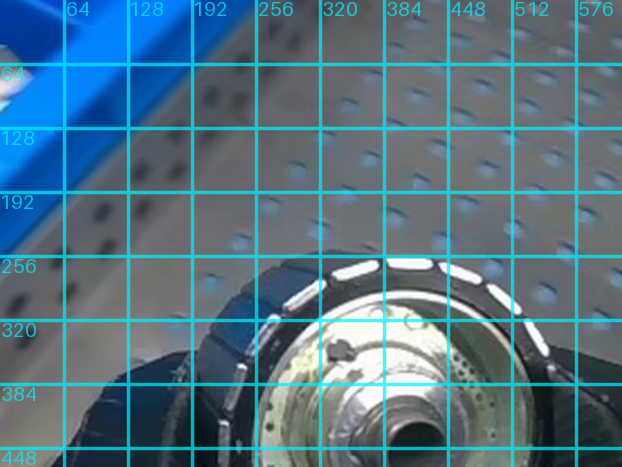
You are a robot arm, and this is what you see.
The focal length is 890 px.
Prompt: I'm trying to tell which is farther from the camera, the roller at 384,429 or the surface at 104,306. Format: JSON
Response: {"value": "surface at 104,306"}

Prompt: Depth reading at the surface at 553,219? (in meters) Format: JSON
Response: {"value_m": 0.269}

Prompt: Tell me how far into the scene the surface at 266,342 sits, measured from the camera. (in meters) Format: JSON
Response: {"value_m": 0.089}

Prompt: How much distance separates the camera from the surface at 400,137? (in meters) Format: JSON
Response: {"value_m": 0.279}

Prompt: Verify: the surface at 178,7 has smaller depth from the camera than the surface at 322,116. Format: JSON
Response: {"value": true}

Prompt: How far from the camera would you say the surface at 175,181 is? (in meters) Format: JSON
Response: {"value_m": 0.243}

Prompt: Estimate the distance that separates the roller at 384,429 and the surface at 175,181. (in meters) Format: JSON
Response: {"value_m": 0.167}

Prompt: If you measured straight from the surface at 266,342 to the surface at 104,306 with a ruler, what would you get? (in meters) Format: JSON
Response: {"value_m": 0.150}

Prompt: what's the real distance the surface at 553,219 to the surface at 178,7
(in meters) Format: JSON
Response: {"value_m": 0.127}

